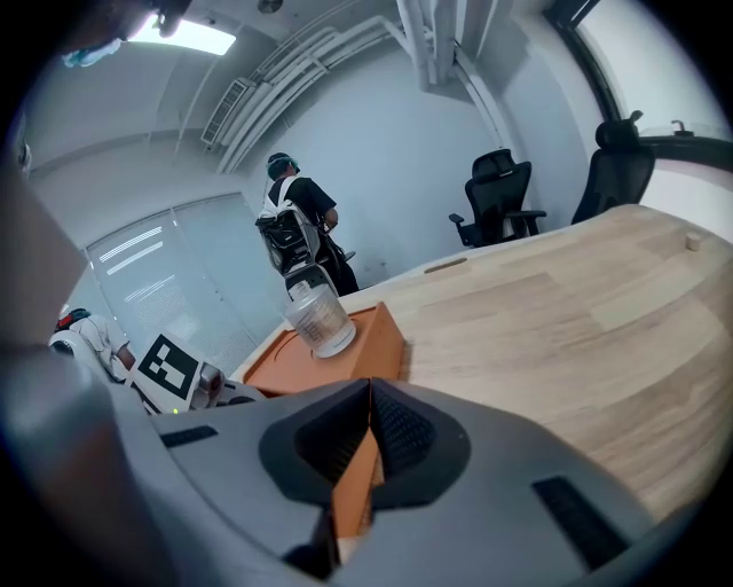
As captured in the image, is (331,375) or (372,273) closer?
(331,375)

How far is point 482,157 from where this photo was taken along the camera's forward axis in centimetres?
80.6

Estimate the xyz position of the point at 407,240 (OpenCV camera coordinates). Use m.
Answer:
(0.461, -0.639, 2.025)

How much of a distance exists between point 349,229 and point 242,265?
1.527 metres

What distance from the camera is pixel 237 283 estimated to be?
74.92 inches

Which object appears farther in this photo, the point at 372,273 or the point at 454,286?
the point at 372,273

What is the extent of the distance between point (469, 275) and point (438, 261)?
0.154 meters

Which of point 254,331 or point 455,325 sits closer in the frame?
point 455,325

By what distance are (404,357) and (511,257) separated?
32.4 centimetres

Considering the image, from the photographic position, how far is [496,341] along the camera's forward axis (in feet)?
0.611

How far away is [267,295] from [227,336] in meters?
0.781

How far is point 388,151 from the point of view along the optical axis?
5.175ft

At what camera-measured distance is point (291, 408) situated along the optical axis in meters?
0.072

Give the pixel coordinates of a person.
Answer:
[312, 201]

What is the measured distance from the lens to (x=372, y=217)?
200.5cm

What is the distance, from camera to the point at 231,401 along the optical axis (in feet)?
0.493

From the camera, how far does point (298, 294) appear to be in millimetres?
207

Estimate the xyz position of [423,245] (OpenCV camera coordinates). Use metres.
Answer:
(0.653, -0.567, 2.001)
